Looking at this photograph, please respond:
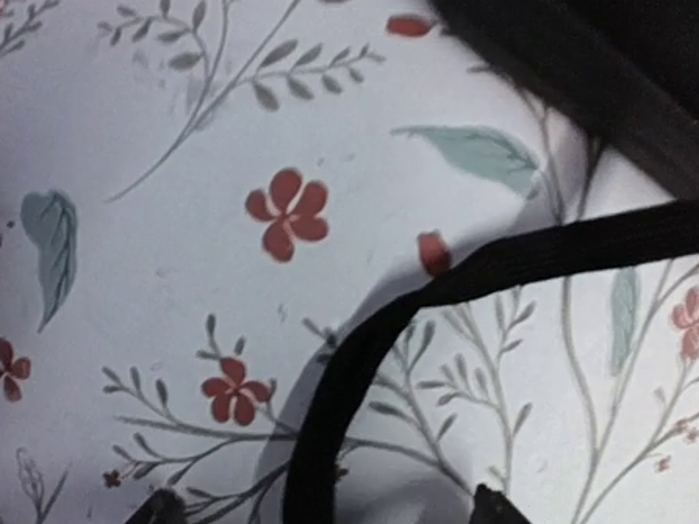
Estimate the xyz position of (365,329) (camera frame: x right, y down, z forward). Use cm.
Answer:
(0.3, 1.3, 10.1)

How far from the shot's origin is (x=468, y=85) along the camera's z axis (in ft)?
0.349

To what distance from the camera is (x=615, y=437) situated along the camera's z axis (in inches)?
4.07

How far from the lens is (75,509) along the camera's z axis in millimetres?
93

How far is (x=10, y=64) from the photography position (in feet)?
0.323

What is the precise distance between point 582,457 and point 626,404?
0.015 metres

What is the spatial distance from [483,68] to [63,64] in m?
0.092

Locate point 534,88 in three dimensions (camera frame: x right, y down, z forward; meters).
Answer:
(0.040, -0.037, 0.107)

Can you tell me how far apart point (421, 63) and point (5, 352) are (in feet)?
0.349

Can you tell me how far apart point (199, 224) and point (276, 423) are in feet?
0.134

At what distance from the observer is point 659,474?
4.08 inches

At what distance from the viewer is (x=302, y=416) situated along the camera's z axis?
0.098m

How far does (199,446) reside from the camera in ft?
0.316

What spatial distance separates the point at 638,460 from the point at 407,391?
58mm

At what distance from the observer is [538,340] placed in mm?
103

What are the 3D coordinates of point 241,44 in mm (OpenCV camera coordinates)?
(-22, -45, 103)

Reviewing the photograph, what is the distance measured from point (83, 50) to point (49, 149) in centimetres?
2.3

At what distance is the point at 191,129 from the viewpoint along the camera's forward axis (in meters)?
0.101
